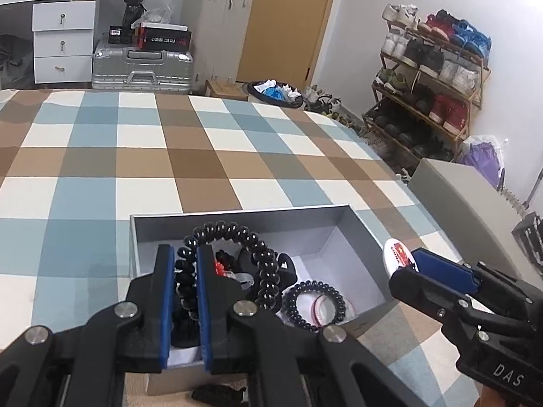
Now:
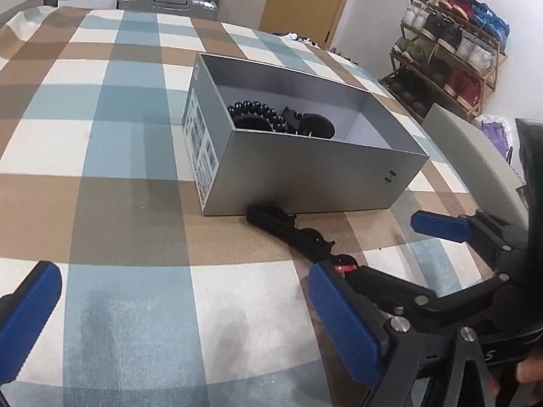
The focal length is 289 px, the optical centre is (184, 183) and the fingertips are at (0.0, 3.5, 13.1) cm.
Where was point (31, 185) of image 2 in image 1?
out of view
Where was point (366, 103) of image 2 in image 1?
[343, 217]
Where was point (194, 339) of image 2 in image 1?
out of view
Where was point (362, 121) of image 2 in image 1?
[337, 238]
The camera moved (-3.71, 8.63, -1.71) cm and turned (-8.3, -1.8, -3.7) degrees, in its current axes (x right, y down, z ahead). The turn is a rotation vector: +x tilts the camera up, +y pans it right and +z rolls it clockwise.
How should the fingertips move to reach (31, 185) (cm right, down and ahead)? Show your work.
In image 1: out of view, so can't triangulate
Depth: about 16.6 cm
Right of the camera: about -9.7 cm
Down from the camera: about 0.2 cm
From the fingertips = (right, down, depth) - fingertips = (-9.7, 0.2, 16.6) - (0.0, 3.5, 13.1) = (-9.7, -3.3, 3.5) cm
If I closed now, would that point be between the fingertips? no
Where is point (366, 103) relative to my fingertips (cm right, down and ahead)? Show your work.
In image 1: (343, 217)
Lens distortion: too large to triangulate
Depth: about 24.1 cm
Right of the camera: about 18.3 cm
Down from the camera: about -8.1 cm
From the fingertips = (right, down, depth) - fingertips = (18.3, -8.1, 24.1) - (0.0, 3.5, 13.1) = (18.3, -11.6, 11.0) cm
If I closed now, would that point be between the fingertips? no
